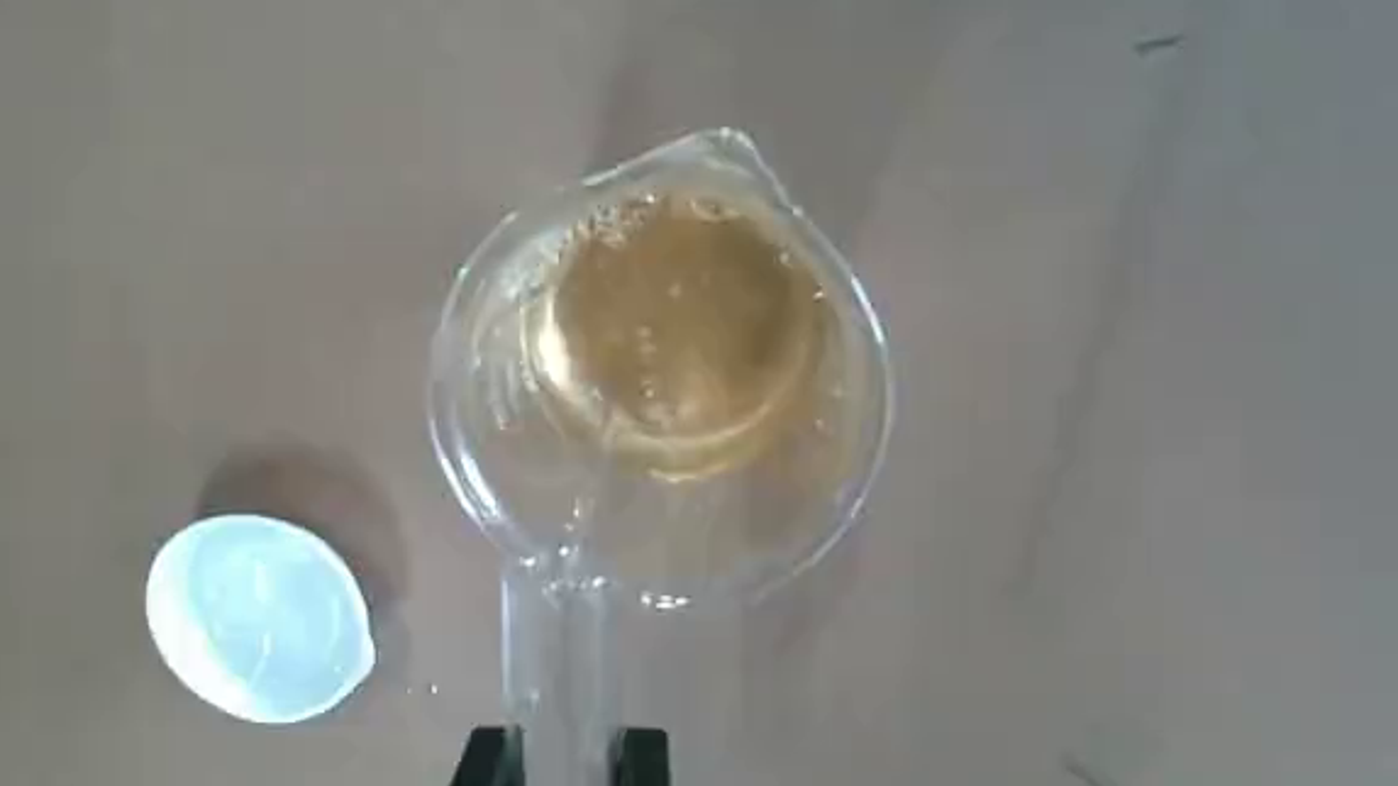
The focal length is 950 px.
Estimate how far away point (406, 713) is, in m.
0.306
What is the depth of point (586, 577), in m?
0.268
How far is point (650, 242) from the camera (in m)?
0.229
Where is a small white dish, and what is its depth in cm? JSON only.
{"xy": [257, 611], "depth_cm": 27.3}
